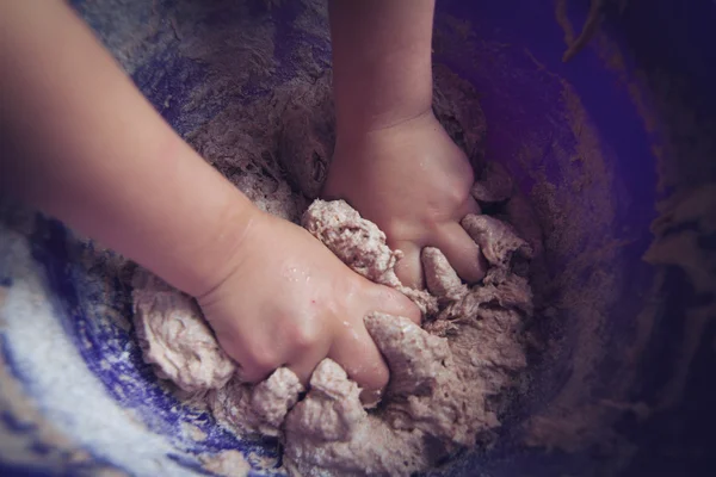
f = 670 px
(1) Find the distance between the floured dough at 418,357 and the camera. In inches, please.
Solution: roughly 11.8 in
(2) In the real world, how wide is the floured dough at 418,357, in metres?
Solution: roughly 0.165 m
